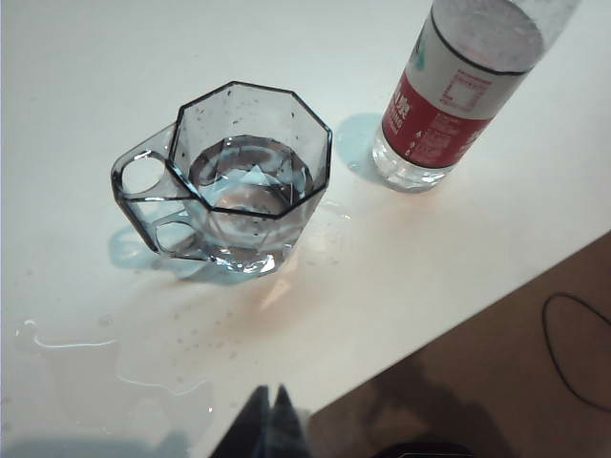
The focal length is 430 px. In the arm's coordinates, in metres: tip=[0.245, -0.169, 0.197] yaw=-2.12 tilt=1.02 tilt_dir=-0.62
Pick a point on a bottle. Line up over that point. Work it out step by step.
Bottle: pixel (449, 95)
Going straight down, the gripper lands at: (255, 445)
Gap right in the picture ≈ 0.092 m
Gap up in the picture ≈ 0.175 m
Picture right, in the arm's axes = (cos(yaw), sin(yaw)) = (cos(-2.12), sin(-2.12)) = (-0.522, -0.853)
Picture up, in the arm's axes = (-sin(yaw), cos(yaw)) = (0.853, -0.522)
Move = gap right × picture right + gap up × picture up = 0.092 × (-0.522, -0.853) + 0.175 × (0.853, -0.522) = (0.101, -0.170) m
Target = tip + move = (0.245, -0.169) + (0.101, -0.170) = (0.346, -0.339) m
Length of the move = √(0.101² + (-0.170)²) = 0.198 m
Lined up to begin with (within 0.02 m)? 0.198 ≥ 0.02, so no
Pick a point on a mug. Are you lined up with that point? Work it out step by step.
Mug: pixel (243, 181)
Going straight down, the gripper lands at: (255, 445)
Gap right in the picture ≈ -0.022 m
Gap up in the picture ≈ 0.165 m
Picture right, in the arm's axes = (cos(yaw), sin(yaw)) = (cos(-2.12), sin(-2.12)) = (-0.522, -0.853)
Picture up, in the arm's axes = (-sin(yaw), cos(yaw)) = (0.853, -0.522)
Move = gap right × picture right + gap up × picture up = -0.022 × (-0.522, -0.853) + 0.165 × (0.853, -0.522) = (0.152, -0.067) m
Target = tip + move = (0.245, -0.169) + (0.152, -0.067) = (0.397, -0.236) m
Length of the move = √(0.152² + (-0.067)²) = 0.166 m
Lined up (within 0.02 m)? 0.166 ≥ 0.02, so no
